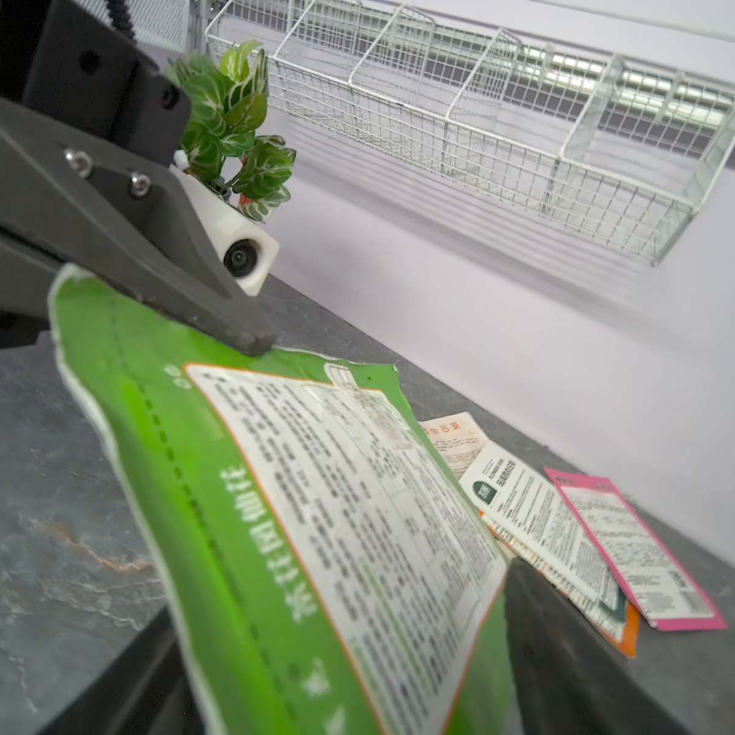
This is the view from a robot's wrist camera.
Input: Robot self-check: advance 80 cm in gripper direction; still short of the plant?
Output: no
Input: To point the jaws dead-on at the plant, how much should they move horizontally and vertically in the tool frame? (in cm)
Output: 11.2 to the left, then 11.9 up
